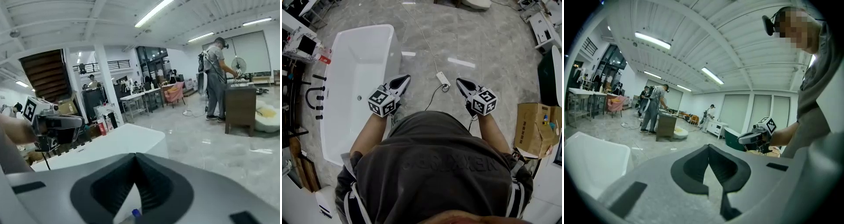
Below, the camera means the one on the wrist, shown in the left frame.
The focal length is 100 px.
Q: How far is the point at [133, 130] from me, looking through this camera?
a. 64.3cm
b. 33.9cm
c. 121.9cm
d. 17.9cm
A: c
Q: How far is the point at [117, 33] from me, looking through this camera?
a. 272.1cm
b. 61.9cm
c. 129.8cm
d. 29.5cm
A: a
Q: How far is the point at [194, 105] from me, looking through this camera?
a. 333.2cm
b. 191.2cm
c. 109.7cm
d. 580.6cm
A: a
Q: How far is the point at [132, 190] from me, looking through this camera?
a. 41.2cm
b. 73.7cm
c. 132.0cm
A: b
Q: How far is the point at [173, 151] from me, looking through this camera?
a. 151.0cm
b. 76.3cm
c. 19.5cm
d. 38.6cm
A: a
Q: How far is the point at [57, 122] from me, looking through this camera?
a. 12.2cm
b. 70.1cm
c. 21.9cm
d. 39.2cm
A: c
